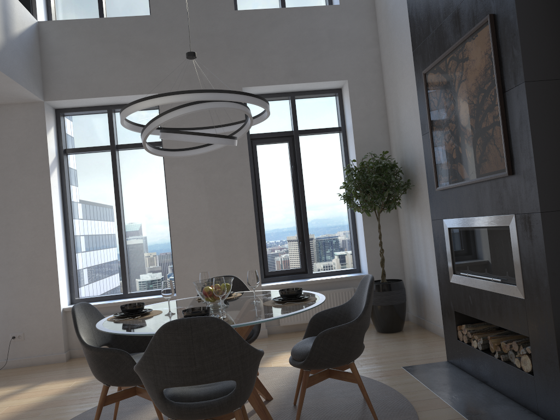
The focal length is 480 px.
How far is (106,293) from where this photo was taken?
6.03 m

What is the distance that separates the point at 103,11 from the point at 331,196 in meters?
3.71

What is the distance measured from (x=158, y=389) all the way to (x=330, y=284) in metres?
3.87

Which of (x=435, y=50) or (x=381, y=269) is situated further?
(x=381, y=269)

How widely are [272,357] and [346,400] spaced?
150cm

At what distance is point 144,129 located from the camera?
3083mm

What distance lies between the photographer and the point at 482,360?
3499mm

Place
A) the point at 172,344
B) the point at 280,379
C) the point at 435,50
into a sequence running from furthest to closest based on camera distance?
the point at 280,379
the point at 435,50
the point at 172,344

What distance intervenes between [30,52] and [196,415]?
15.5ft

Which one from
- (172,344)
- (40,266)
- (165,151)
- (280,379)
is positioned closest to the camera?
(172,344)

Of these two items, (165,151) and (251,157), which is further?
(251,157)

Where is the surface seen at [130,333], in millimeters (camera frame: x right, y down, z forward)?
(-811, 669, 2630)

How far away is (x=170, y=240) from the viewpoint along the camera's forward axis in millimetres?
6010

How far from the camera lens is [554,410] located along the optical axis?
2727 millimetres

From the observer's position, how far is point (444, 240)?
12.9 feet

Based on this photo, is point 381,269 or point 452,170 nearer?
point 452,170

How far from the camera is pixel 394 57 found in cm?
557

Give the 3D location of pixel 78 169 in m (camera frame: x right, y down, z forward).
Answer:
(-2.52, -0.51, 6.07)

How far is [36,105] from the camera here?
5.61 meters

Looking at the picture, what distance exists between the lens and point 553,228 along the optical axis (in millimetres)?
2681

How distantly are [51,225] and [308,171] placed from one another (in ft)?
10.4

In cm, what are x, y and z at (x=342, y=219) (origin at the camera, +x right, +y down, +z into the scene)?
(81, 13, 635)

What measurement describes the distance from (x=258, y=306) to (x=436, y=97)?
2.15 m
